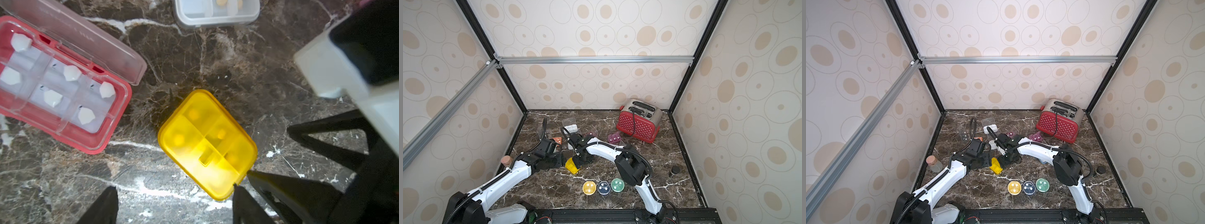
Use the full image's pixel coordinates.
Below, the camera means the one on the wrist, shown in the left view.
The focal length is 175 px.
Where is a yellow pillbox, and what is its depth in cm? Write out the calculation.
Position in the image: (207, 144)
Endpoints: (174, 110), (243, 177)
Size in pixels = sqrt((243 - 174)**2 + (177 - 110)**2) = 96 px
Physical size ~ 9.9 cm
Distance from the camera = focal length * physical size / size in pixels = 175 * 9.9 / 96 = 18.0 cm
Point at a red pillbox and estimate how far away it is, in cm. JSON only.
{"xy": [43, 94], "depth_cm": 15.1}
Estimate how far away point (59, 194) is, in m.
0.159
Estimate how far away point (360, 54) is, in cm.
7.1
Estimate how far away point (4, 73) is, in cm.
14.1
